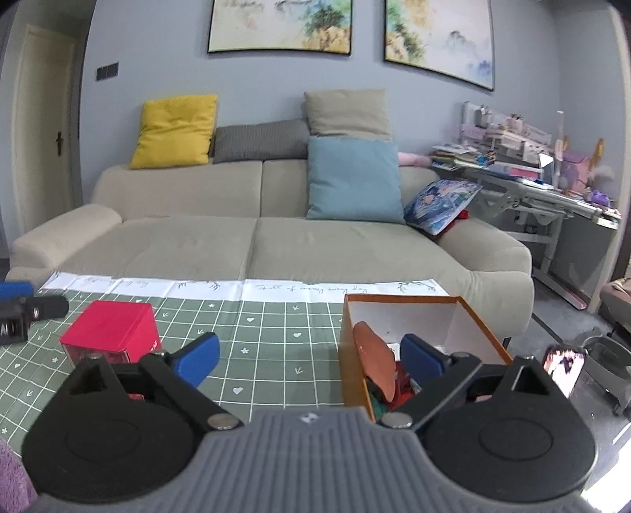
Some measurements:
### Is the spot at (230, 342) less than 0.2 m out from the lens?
No.

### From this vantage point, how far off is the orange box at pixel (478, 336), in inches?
Approximately 15 in.

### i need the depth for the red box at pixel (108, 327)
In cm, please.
Approximately 33 cm.

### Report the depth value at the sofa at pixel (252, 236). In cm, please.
Approximately 106 cm.

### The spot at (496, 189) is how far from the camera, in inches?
Approximately 54 in.

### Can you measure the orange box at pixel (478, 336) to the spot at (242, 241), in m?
Approximately 0.81 m.

